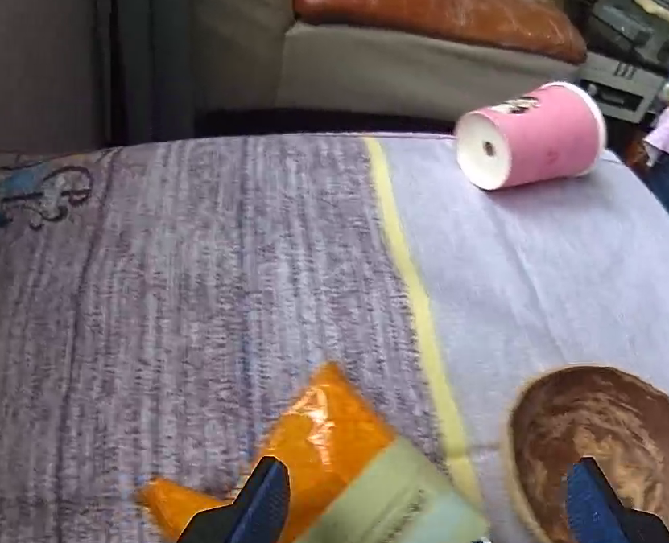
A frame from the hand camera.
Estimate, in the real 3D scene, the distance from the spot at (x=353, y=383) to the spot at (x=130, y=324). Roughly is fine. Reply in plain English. The spot at (x=130, y=324) lies at a distance from the spot at (x=353, y=383) of about 11cm.
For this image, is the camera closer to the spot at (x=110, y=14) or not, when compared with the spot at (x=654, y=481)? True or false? false
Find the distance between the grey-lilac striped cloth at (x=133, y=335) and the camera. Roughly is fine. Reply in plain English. The grey-lilac striped cloth at (x=133, y=335) lies at roughly 22cm from the camera.
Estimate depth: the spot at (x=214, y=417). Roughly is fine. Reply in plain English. From the lens, the spot at (x=214, y=417) is about 20cm away.
